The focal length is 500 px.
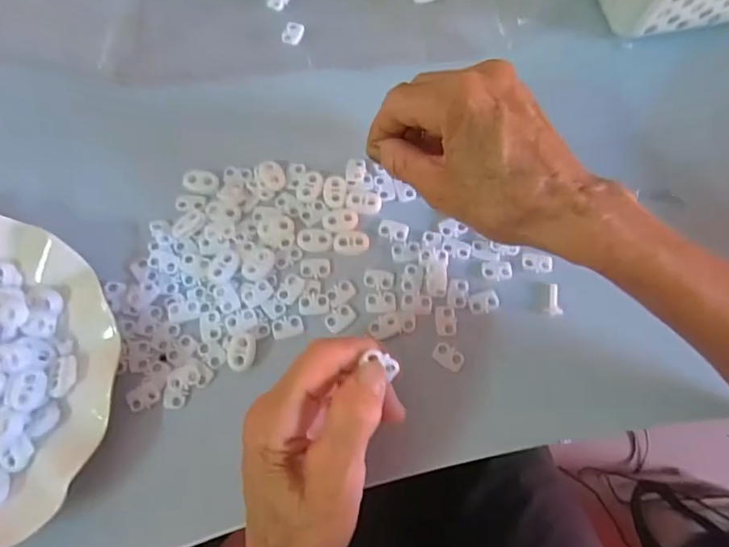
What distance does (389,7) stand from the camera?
1.196 ft

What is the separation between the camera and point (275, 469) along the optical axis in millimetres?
214

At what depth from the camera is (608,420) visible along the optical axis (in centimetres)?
28.0

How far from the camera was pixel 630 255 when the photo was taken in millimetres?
218

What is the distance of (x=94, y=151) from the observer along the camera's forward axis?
334 mm

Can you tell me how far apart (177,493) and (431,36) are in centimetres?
34.1

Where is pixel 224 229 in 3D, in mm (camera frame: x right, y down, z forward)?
(-86, -26, 307)

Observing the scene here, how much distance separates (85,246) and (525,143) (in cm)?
25.9

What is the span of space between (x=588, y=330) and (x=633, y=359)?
2.8 cm

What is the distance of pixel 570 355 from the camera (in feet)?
0.97

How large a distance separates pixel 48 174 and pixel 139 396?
0.537 feet

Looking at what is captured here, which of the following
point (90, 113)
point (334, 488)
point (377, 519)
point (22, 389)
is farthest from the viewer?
point (377, 519)

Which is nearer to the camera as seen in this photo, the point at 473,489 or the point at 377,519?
the point at 473,489

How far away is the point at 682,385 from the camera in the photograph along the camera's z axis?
0.27 metres

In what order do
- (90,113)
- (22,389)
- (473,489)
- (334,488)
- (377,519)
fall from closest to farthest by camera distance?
(334,488) < (22,389) < (90,113) < (473,489) < (377,519)

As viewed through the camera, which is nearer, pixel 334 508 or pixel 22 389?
pixel 334 508

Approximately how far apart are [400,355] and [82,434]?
17.4cm

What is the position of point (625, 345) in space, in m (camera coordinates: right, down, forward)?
(0.152, 0.042, 0.291)

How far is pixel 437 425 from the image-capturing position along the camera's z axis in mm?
282

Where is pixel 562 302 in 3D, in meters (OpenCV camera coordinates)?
(0.120, 0.018, 0.305)

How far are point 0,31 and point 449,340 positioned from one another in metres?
0.36

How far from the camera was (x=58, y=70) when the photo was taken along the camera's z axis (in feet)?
1.11

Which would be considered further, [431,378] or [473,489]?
[473,489]
